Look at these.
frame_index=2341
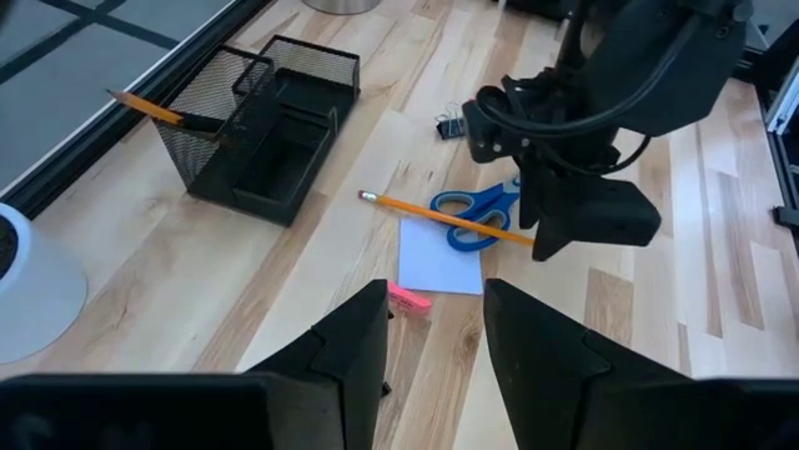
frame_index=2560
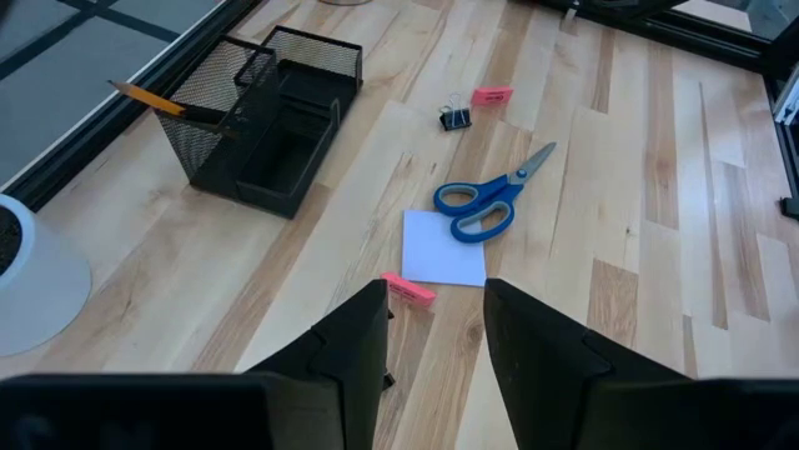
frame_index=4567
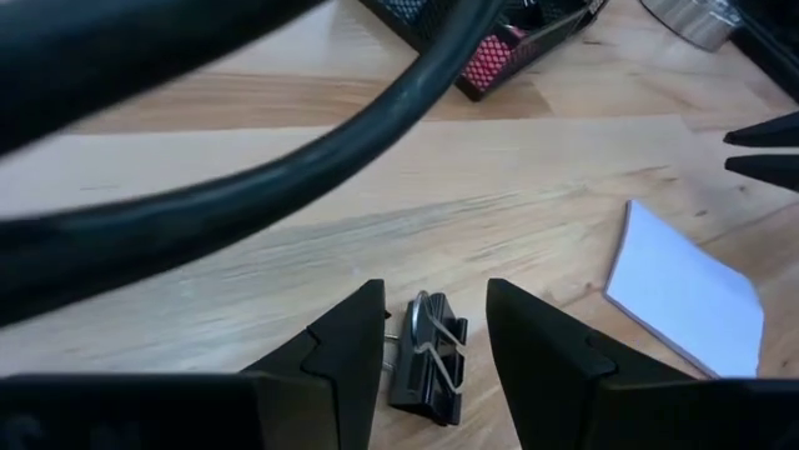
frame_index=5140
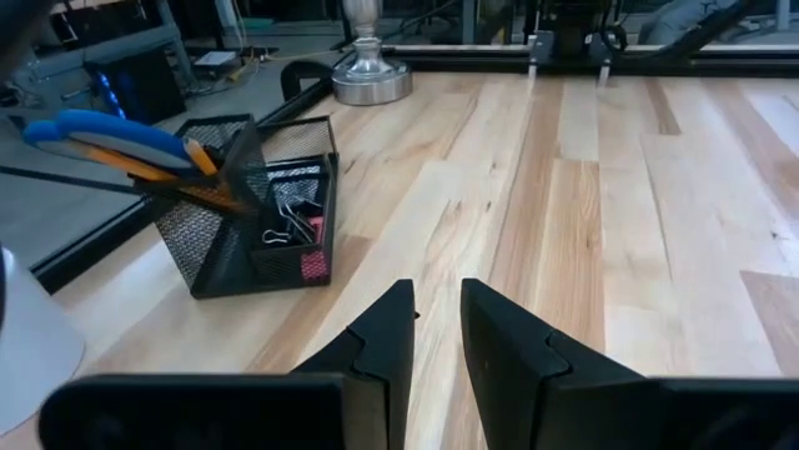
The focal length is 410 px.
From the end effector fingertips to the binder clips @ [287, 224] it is 253 mm.
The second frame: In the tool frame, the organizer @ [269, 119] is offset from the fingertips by 142 mm left, 22 mm up and 312 mm forward.
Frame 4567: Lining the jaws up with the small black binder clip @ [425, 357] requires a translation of 4 mm left and 14 mm down.
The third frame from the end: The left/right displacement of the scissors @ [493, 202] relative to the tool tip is 82 mm right.
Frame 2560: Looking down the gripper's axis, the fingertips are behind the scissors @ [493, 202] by 299 mm.
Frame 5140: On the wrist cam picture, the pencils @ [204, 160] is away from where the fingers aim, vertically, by 15 mm up.
